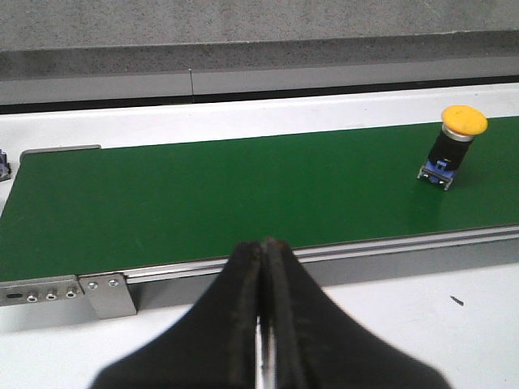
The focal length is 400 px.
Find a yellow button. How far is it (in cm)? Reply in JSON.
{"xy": [464, 119], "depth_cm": 33.8}
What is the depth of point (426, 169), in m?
0.382
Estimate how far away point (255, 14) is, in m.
0.581
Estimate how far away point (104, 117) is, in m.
0.556
